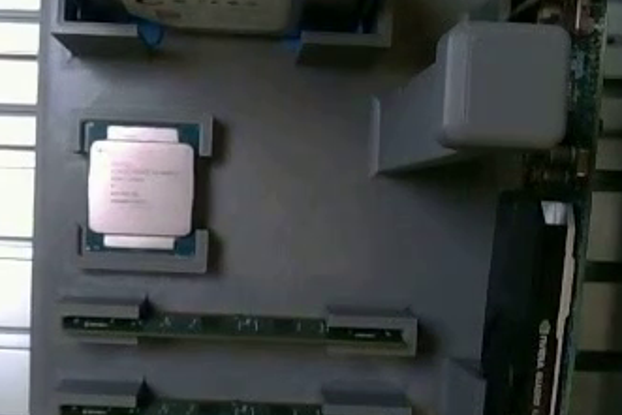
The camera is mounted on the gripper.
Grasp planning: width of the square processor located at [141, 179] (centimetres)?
4.2 cm

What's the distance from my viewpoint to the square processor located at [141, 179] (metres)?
0.298 m

